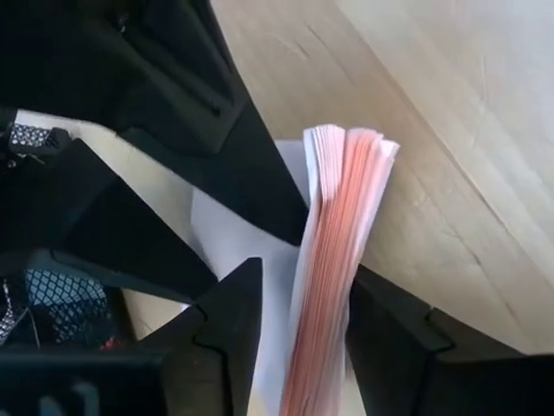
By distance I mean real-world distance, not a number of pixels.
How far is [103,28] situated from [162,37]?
13mm

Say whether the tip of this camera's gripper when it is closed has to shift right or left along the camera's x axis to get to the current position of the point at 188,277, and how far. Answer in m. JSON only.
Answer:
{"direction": "left", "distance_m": 0.039}

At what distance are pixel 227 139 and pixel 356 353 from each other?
6.2 centimetres

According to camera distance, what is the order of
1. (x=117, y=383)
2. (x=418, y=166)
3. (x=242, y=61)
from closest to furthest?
1. (x=117, y=383)
2. (x=418, y=166)
3. (x=242, y=61)

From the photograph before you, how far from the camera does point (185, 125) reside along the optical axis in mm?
86

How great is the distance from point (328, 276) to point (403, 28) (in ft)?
0.237

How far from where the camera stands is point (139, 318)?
0.533 ft

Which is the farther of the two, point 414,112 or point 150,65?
point 414,112

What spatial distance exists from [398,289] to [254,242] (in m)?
0.060

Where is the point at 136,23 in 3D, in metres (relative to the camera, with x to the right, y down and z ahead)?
(-0.030, -0.039, 0.079)

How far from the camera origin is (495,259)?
9.0 centimetres

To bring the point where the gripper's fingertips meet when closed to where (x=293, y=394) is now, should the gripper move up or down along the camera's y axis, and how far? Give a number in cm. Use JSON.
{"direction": "down", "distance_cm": 3.5}

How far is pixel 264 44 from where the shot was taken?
13.3 cm

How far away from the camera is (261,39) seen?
0.134 metres

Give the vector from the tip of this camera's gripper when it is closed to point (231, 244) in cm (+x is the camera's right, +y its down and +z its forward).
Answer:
(-2.4, -0.7, 2.6)

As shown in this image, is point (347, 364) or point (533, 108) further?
point (347, 364)

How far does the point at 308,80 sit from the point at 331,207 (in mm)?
45

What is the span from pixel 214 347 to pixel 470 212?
0.233 feet

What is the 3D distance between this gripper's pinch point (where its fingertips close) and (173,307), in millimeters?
68

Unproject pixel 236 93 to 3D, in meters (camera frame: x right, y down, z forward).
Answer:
(-0.010, -0.028, 0.092)

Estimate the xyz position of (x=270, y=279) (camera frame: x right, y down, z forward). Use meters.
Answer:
(-0.002, 0.024, 0.125)

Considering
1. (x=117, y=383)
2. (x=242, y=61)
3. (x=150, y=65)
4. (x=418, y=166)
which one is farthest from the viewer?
(x=242, y=61)

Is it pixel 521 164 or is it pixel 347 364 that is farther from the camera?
pixel 347 364

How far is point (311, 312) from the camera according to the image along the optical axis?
0.106m

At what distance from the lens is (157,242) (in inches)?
5.13

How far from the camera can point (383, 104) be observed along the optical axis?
10.7cm

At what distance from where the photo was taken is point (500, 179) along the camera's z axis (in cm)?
9.0
